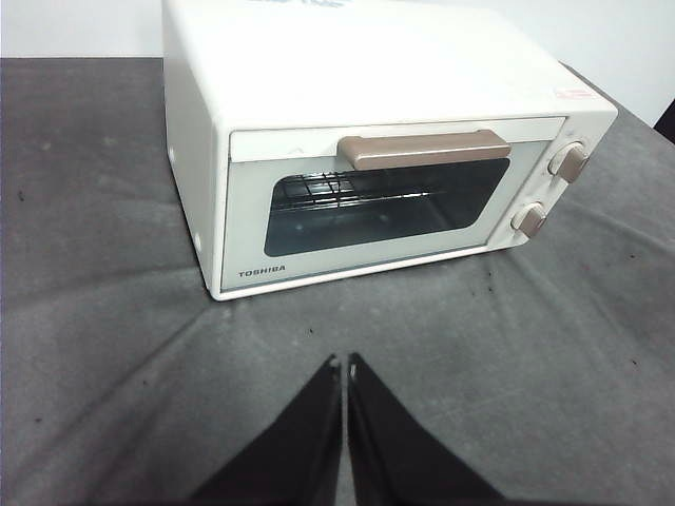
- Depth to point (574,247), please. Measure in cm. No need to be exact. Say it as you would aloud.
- sixty-two centimetres
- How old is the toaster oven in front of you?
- Can't tell from the photo.
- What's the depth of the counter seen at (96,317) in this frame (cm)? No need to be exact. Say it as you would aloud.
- forty centimetres
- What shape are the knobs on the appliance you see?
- They are round, with a raised grip across the middle.
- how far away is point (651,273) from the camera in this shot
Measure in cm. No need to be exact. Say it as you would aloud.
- sixty-one centimetres
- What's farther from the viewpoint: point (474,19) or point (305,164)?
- point (474,19)
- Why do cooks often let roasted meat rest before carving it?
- Resting helps the meat keep more of its juices when it is cut.
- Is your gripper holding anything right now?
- No, my gripper isn't holding or touching anything.
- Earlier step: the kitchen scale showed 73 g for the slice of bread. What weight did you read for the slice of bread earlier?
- The slice of bread weighed 73 g.
